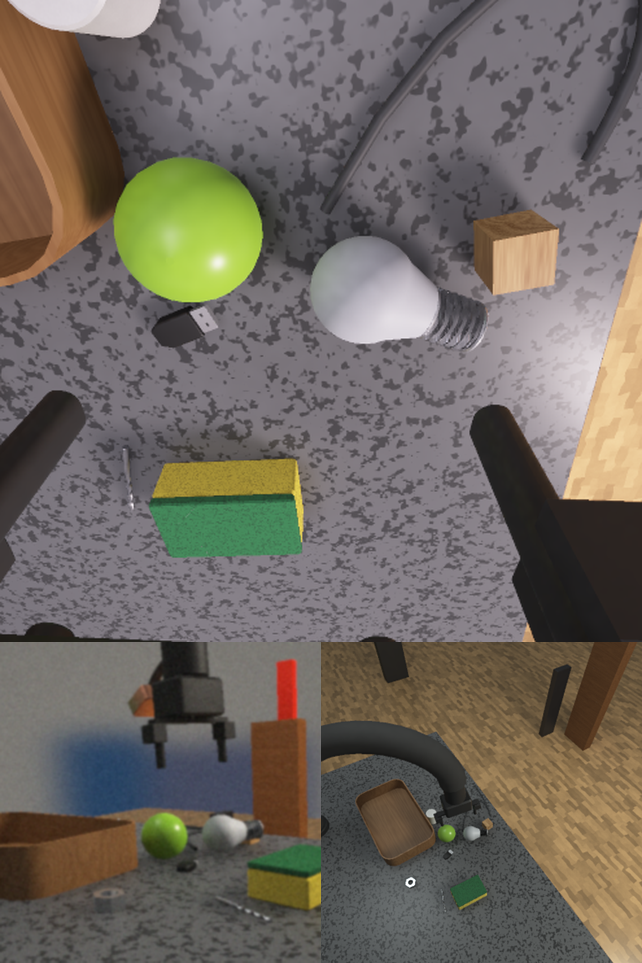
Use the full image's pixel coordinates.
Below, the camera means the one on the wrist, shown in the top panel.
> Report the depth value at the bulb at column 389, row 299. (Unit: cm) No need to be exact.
The bulb at column 389, row 299 sits about 16 cm away.
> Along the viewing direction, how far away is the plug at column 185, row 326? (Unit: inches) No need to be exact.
I'd say 8 in.
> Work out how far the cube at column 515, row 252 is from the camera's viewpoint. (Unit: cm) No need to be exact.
Somewhere near 17 cm.
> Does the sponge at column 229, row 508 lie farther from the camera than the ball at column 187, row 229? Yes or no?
Yes.
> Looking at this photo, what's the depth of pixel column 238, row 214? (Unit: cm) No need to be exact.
The depth is 15 cm.
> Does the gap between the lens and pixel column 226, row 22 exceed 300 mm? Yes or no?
No.
